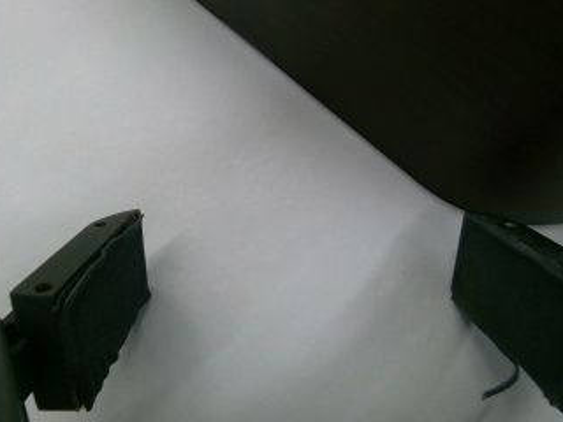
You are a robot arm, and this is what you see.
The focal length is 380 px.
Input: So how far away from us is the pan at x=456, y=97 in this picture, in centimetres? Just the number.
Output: 8.9
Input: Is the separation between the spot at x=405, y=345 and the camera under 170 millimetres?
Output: yep
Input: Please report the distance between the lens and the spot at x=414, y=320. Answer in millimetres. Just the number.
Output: 100
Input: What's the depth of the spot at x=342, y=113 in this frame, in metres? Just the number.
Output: 0.126
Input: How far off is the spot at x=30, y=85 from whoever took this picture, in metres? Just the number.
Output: 0.136
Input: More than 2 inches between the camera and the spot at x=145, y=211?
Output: yep
